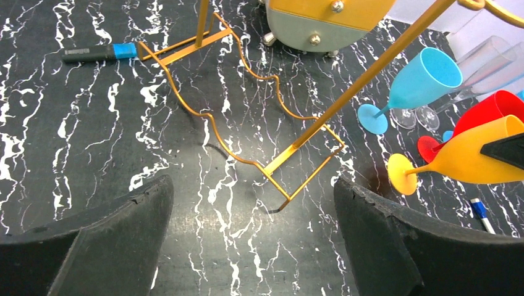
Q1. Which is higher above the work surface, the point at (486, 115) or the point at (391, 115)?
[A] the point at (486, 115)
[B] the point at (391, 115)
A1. A

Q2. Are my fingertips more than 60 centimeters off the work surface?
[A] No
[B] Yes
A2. A

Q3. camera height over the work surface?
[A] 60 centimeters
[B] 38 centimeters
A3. B

